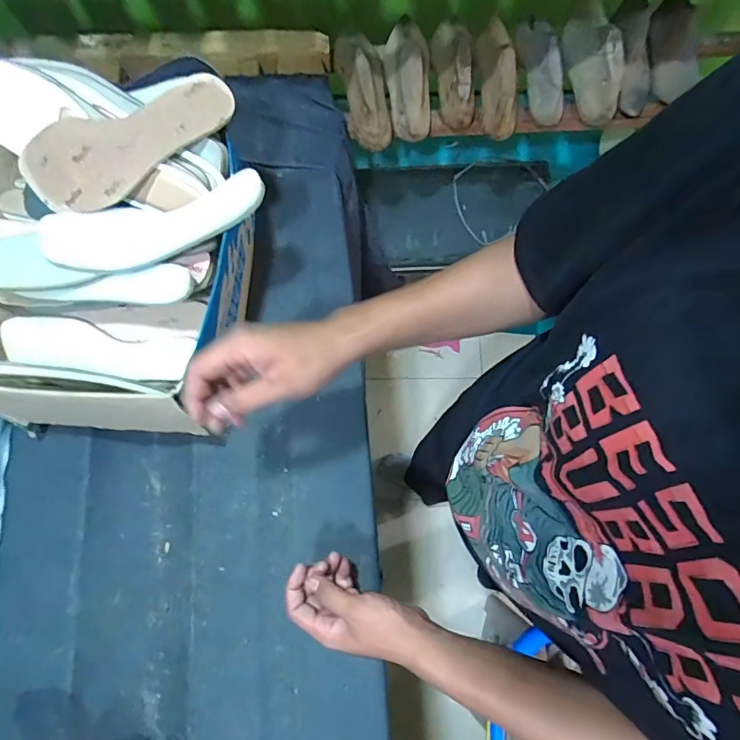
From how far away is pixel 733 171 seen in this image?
7.69 inches

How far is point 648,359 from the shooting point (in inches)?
9.15

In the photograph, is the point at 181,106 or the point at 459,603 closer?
the point at 181,106

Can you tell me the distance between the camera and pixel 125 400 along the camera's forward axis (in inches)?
17.92

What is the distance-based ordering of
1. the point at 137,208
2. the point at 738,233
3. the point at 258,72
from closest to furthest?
the point at 738,233 → the point at 137,208 → the point at 258,72

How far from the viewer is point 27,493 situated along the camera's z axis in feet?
1.942

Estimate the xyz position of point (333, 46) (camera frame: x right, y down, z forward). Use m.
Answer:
(-0.059, -0.531, 0.780)

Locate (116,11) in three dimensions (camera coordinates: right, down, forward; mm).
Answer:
(-492, -694, 933)

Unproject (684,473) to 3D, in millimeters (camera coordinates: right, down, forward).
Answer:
(150, 50, 211)

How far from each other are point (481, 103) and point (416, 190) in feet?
0.960

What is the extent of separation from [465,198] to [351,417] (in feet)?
2.140

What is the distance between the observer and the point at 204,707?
51.8cm

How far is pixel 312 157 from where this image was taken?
750 mm

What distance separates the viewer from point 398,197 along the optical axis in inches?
40.41

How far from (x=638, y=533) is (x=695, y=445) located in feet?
0.233

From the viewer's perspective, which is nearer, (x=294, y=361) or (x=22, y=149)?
(x=294, y=361)

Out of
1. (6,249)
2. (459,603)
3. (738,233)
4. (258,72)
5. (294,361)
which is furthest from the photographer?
(459,603)

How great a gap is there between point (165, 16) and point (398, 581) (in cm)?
151.1

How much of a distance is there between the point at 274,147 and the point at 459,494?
0.623m

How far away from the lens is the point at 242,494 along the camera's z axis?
0.594m

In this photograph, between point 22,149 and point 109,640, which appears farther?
point 109,640

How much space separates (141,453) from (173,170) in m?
0.364

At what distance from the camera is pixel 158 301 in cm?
51.5
